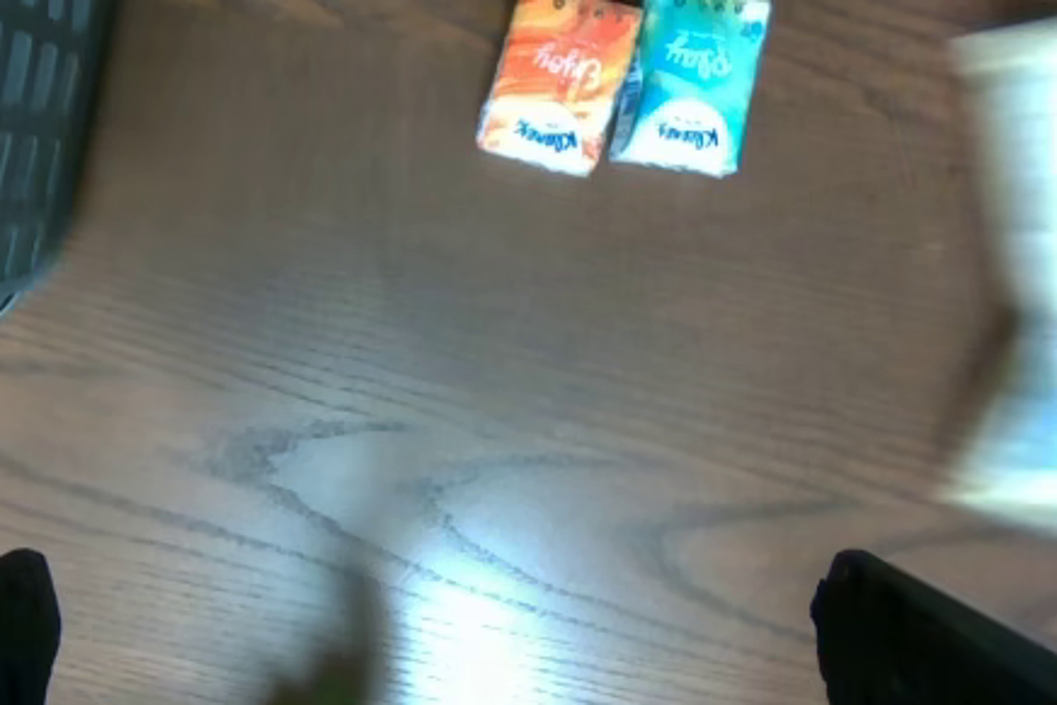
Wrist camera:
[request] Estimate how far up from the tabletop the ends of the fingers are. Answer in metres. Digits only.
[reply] 0.286
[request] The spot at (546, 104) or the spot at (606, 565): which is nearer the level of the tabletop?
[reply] spot at (606, 565)
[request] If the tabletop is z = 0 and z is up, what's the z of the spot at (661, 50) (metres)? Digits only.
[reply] 0.034
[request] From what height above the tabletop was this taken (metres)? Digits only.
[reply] 0.376
